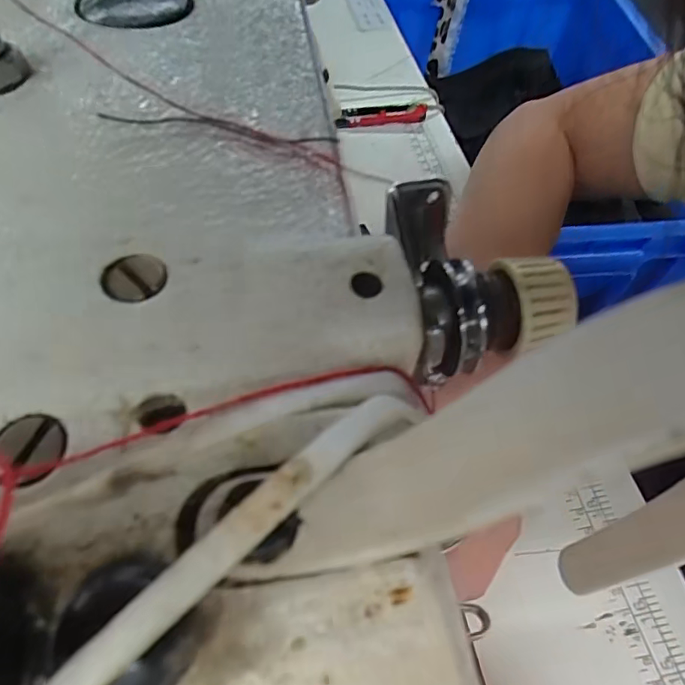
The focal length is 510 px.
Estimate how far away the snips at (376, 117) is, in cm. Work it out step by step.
Endpoints: (335, 121), (426, 112)
True size ≈ 7.7 cm
Apparent size = √((426 - 335)² + (121 - 112)²) = 91 px
Depth = focal length × true size / apparent size = 510 × 7.7 / 91 = 43.2 cm
